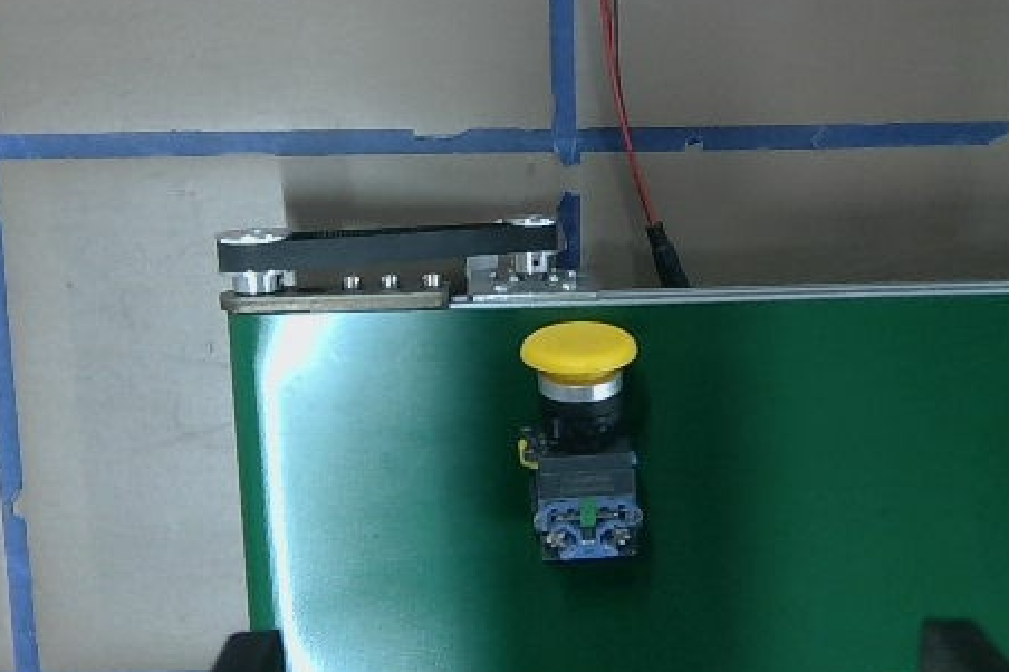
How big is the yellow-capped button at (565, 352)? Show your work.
Physical size: about 4.0 cm
Edges: (521, 352), (635, 352)
Size in pixels = 635 - 521 = 114 px
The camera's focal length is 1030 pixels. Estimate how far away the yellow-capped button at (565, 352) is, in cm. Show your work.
Distance from the camera = focal length * physical size / size in pixels = 1030 * 4.0 / 114 = 36.1 cm
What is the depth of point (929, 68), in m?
0.428
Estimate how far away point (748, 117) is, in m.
0.429
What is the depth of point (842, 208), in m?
0.436
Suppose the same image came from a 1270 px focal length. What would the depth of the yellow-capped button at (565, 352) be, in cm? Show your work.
Distance from the camera = focal length * physical size / size in pixels = 1270 * 4.0 / 114 = 44.6 cm
